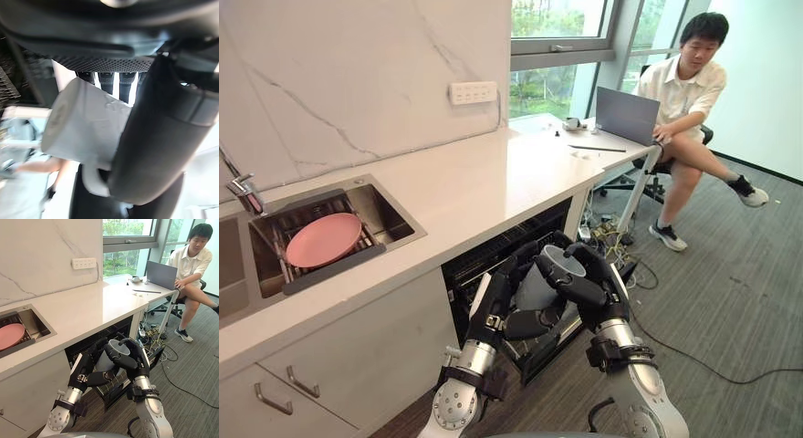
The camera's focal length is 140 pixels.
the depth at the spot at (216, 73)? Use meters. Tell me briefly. 0.044 metres from the camera.
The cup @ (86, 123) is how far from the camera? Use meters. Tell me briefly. Roughly 0.086 metres.
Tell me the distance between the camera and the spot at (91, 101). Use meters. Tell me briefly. Looks like 0.093 metres.
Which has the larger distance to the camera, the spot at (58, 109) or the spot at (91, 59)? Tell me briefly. It would be the spot at (58, 109).
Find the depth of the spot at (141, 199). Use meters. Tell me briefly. About 0.063 metres from the camera.
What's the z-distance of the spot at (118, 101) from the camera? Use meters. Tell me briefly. It's about 0.102 metres away.
